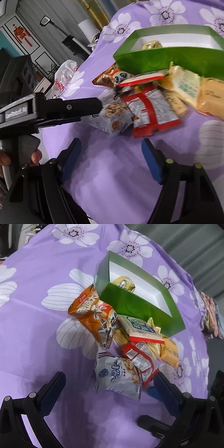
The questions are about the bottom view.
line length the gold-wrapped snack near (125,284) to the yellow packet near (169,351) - 20 centimeters
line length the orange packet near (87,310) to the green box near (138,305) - 11 centimeters
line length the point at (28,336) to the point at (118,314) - 17 centimeters
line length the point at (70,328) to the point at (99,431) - 16 centimeters
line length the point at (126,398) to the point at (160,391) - 9 centimeters
